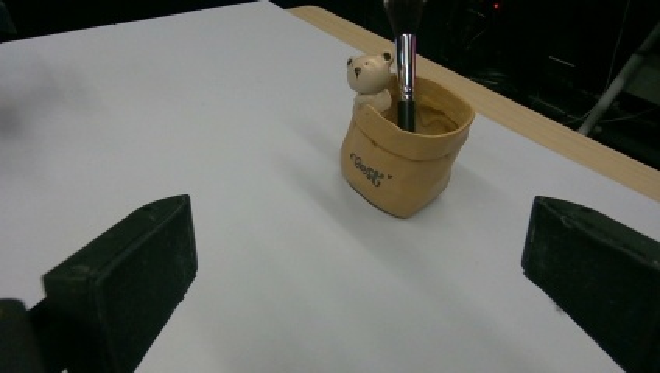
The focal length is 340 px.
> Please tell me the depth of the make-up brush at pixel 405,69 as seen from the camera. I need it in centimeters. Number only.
23.0
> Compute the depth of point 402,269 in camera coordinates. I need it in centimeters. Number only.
22.0
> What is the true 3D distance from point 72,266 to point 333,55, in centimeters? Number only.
43.3
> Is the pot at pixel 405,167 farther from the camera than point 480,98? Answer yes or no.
no
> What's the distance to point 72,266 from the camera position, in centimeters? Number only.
5.5
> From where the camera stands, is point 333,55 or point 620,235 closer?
point 620,235
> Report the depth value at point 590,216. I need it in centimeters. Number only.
7.8
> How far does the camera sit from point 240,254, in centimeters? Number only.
22.2
